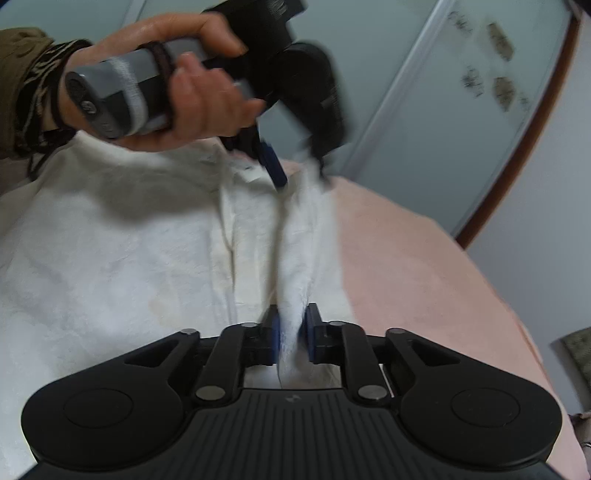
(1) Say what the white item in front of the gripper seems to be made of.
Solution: It seems to be made of soft woven fabric.
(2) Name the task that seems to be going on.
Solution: Handling or folding white cloth
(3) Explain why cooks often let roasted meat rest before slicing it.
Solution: Resting helps the meat keep more of its juices when it is cut.
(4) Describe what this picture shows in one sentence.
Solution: A black gripper with two fingers is at a piece of white cloth in a room, while a person's hand holds another gripper device above the cloth, with a pink cover and pale panels behind.
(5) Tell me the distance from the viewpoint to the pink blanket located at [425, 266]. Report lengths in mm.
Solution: Around 446 mm.
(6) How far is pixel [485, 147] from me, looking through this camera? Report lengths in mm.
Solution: It's roughly 1007 mm from the lens.
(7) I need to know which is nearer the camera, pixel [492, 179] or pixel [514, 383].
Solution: Going with pixel [514, 383].
